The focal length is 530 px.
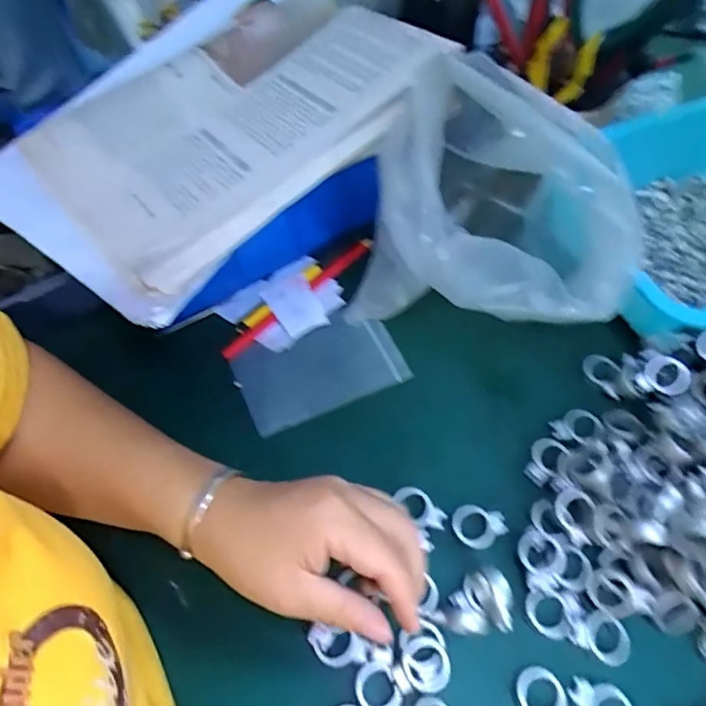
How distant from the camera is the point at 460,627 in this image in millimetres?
306

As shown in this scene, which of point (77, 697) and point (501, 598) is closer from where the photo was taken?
point (77, 697)

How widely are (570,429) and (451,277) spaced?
0.158 m

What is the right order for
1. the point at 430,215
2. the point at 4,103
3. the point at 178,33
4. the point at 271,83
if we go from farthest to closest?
the point at 4,103 > the point at 178,33 > the point at 271,83 > the point at 430,215

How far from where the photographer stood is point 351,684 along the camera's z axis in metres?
0.306

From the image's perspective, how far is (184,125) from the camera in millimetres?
410

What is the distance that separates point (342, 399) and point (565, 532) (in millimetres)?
179

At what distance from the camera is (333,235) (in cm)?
47.3

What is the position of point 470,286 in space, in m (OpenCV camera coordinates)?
(0.071, -0.040, 0.317)

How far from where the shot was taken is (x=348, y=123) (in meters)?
0.364

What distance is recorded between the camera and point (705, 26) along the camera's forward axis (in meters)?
0.601

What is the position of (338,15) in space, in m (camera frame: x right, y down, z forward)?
(-0.011, -0.273, 0.427)

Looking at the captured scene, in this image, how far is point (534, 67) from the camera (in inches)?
15.71

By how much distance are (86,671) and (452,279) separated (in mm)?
259

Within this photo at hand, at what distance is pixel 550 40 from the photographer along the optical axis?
1.251 ft

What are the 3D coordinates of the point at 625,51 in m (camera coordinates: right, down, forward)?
(0.203, -0.224, 0.392)

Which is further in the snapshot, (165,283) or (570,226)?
(570,226)

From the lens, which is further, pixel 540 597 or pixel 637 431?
pixel 637 431

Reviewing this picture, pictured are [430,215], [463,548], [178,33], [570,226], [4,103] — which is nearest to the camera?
[430,215]

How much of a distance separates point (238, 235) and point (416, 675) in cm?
28.4

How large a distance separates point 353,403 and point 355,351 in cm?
4.8

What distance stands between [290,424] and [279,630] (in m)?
0.137

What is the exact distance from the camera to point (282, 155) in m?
0.364
